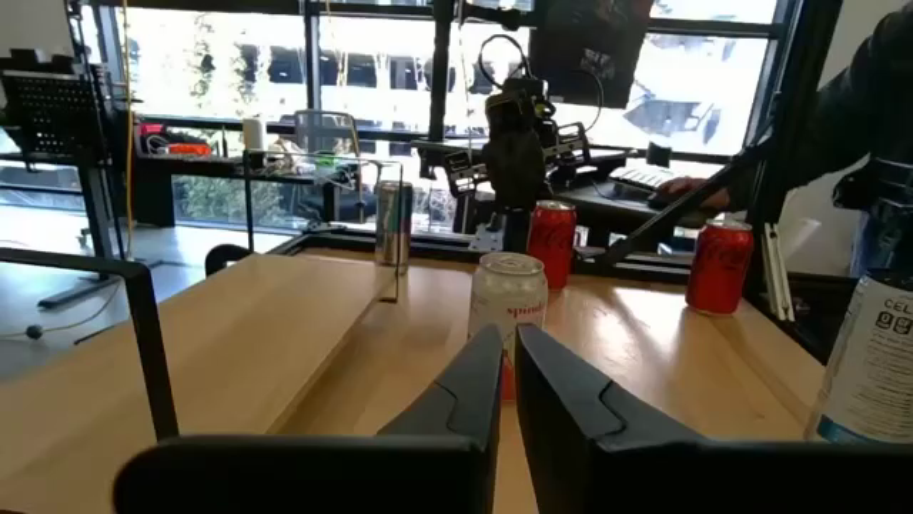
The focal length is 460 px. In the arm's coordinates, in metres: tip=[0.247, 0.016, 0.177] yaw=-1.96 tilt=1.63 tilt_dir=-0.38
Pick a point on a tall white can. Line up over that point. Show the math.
Tall white can: at (508, 279)
Spot straight below the gripper: below the picture
Error right in the picture ≈ 0.033 m
Error up in the picture ≈ 0.262 m
Picture right, in the arm's axes = (cos(yaw), sin(yaw)) = (cos(-1.96), sin(-1.96)) = (-0.379, -0.925)
Picture up, in the arm's axes = (-sin(yaw), cos(yaw)) = (0.925, -0.379)
Move = error right × picture right + error up × picture up = 0.033 × (-0.379, -0.925) + 0.262 × (0.925, -0.379) = (0.230, -0.130) m
Target = tip + move = (0.247, 0.016) + (0.230, -0.130) = (0.477, -0.114) m
Distance to move = √(0.230² + (-0.130)²) = 0.264 m
Lined up to begin with (within 0.02 m)? 0.264 ≥ 0.02, so no
